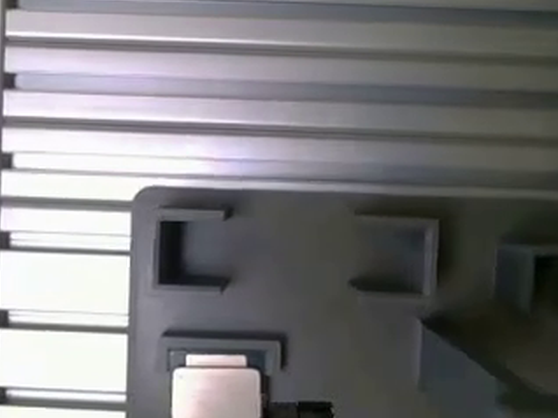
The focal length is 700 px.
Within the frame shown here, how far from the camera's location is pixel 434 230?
0.994 feet

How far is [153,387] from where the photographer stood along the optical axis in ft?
1.107

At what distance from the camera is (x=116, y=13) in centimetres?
34.1

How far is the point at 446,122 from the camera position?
34.8 centimetres

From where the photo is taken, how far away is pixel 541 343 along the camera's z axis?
0.346 metres

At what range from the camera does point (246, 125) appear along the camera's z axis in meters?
0.345

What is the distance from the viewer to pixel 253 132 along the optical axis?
34.4cm

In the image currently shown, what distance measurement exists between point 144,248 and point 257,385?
8.5 cm

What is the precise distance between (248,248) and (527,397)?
15.8 centimetres

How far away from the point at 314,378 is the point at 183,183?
0.379 feet

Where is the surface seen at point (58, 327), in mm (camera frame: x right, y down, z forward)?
(-111, 60, 344)

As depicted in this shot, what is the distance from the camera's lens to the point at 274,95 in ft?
1.131

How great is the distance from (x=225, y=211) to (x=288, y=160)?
58 millimetres

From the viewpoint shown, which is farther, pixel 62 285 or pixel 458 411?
pixel 62 285

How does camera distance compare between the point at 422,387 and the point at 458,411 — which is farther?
the point at 422,387

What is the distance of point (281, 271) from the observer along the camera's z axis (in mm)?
339

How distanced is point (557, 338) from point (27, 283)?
0.265 metres

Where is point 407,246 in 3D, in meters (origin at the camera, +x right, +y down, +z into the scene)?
(0.062, 0.018, 0.338)

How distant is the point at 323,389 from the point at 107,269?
122mm

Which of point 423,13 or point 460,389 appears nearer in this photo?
point 460,389

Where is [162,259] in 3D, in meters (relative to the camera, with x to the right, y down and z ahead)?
(-0.052, 0.022, 0.308)
